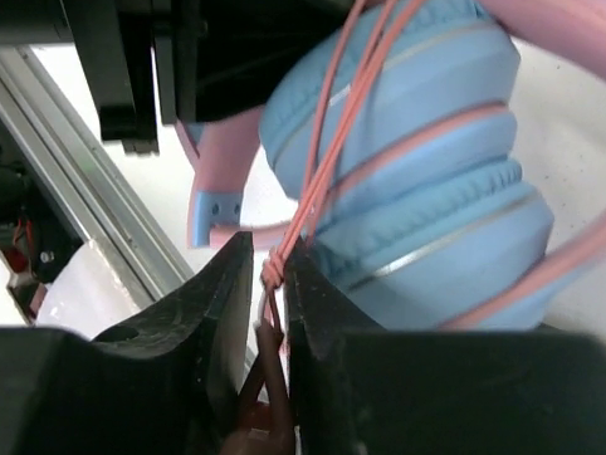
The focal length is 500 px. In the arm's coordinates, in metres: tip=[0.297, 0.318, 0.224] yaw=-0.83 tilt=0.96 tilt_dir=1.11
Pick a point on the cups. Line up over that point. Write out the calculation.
Cups: pixel (414, 185)
Going straight down, the gripper lands at: (422, 209)
Gap right in the picture: about 0.042 m
Gap up in the picture: about 0.018 m
Picture right, in the arm's axes = (cos(yaw), sin(yaw)) = (cos(-0.83), sin(-0.83)) = (0.675, -0.738)
Picture up, in the arm's axes = (-sin(yaw), cos(yaw)) = (0.738, 0.675)
Move = gap right * picture right + gap up * picture up = 0.042 * (0.675, -0.738) + 0.018 * (0.738, 0.675) = (0.042, -0.019) m
New position = tip + move = (0.297, 0.318) + (0.042, -0.019) = (0.339, 0.299) m
Distance to move = sqrt(0.042^2 + (-0.019)^2) = 0.046 m
Lined up before the move (within 0.02 m)? 0.046 >= 0.02, so no
